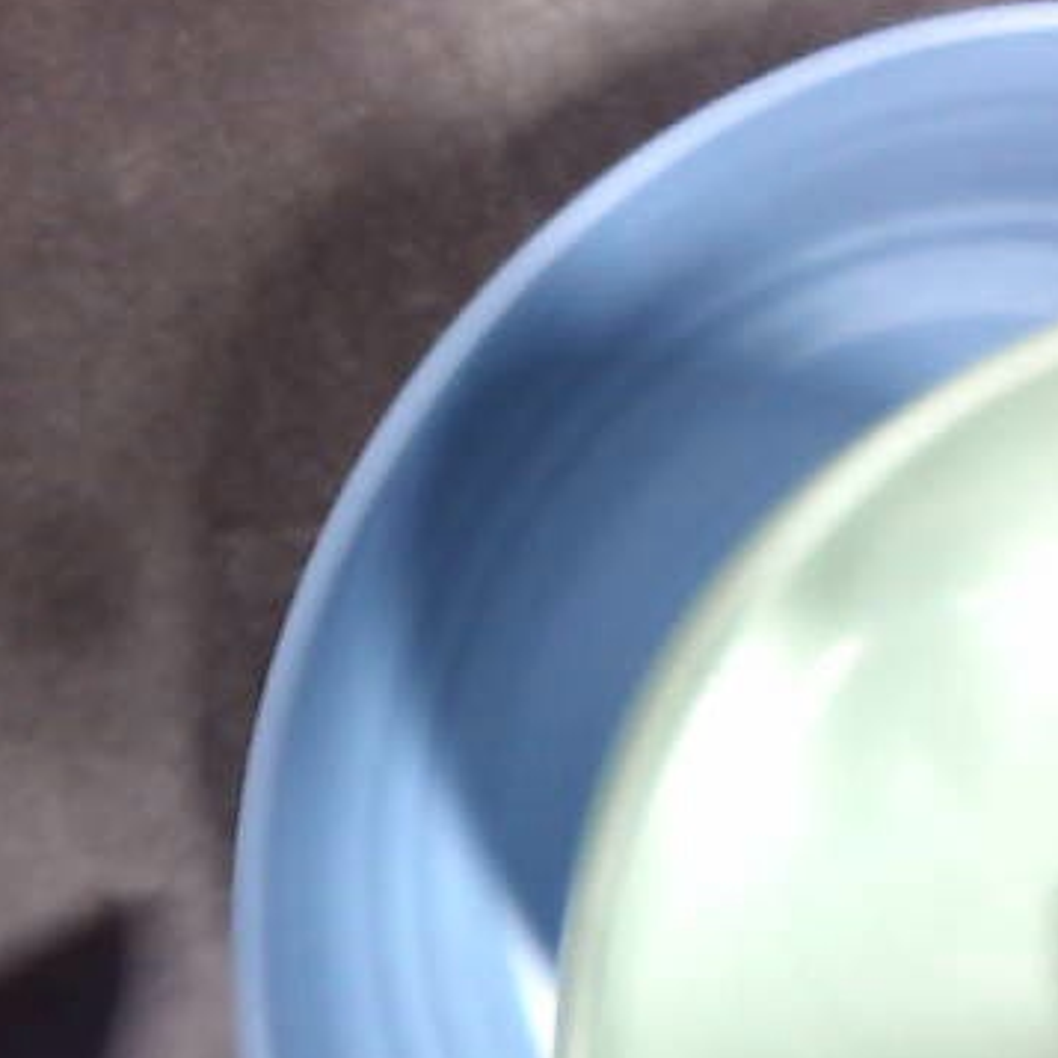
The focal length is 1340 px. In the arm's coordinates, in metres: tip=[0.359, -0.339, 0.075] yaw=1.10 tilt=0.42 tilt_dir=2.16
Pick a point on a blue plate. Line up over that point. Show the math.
Blue plate: at (961, 182)
Spot straight below the gripper: (616, 903)
Gap right in the picture ≈ 0.046 m
Gap up in the picture ≈ 0.079 m
Picture right, in the arm's axes = (cos(yaw), sin(yaw)) = (cos(1.10), sin(1.10)) = (0.454, 0.891)
Picture up, in the arm's axes = (-sin(yaw), cos(yaw)) = (-0.891, 0.454)
Move = gap right × picture right + gap up × picture up = 0.046 × (0.454, 0.891) + 0.079 × (-0.891, 0.454) = (-0.050, 0.077) m
New position = tip + move = (0.359, -0.339) + (-0.050, 0.077) = (0.309, -0.262) m
Length of the move = √((-0.050)² + 0.077²) = 0.092 m
Lined up before the move (within 0.02 m)? 0.092 ≥ 0.02, so no
